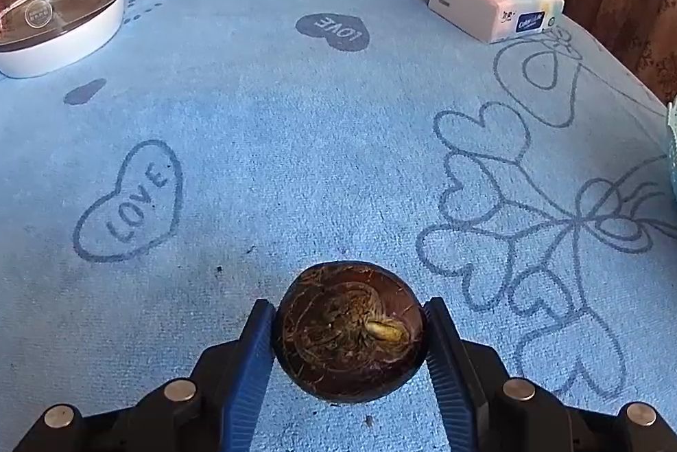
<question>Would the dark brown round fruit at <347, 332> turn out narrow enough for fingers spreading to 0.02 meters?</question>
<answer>No</answer>
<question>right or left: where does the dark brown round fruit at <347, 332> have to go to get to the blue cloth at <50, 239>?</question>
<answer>Left</answer>
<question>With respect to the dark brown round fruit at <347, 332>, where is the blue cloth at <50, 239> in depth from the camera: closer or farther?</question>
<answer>Farther</answer>
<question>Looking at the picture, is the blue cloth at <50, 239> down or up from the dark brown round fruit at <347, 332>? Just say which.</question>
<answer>Up</answer>
